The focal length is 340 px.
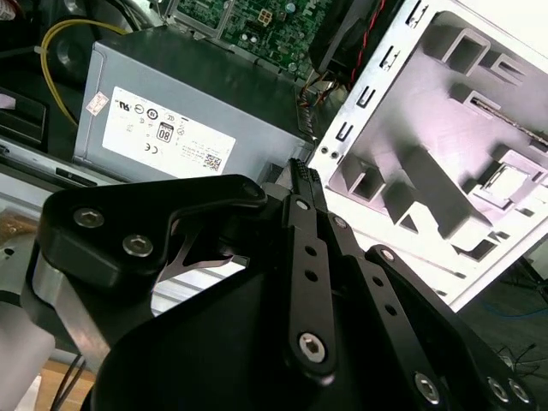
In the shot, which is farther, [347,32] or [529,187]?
[529,187]

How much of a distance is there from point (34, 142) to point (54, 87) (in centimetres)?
7.3

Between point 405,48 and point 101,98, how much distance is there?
173mm

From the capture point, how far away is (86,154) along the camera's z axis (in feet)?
0.726

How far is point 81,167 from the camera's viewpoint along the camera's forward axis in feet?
0.729

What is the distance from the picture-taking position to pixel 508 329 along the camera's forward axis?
1.810 metres

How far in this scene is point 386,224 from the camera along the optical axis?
0.436m

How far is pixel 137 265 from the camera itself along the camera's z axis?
71 millimetres

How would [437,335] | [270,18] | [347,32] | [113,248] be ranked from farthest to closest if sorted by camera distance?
[270,18], [347,32], [437,335], [113,248]

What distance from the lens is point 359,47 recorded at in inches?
7.19

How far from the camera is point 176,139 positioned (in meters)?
0.214

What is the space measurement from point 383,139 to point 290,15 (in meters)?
0.159

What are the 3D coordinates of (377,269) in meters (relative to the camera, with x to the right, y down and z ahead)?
(0.031, 0.020, 0.102)

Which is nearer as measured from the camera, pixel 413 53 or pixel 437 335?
pixel 437 335

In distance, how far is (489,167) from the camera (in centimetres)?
38.0

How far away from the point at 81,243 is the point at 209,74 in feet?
0.629

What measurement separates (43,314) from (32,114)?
18.4cm

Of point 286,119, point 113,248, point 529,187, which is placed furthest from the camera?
point 529,187

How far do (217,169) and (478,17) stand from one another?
0.907ft

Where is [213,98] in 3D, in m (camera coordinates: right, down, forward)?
(-0.035, -0.063, 0.200)

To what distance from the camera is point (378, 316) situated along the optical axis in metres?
0.079

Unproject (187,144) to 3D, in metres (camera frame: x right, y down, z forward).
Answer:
(-0.055, -0.038, 0.216)

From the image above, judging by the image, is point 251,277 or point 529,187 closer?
point 251,277
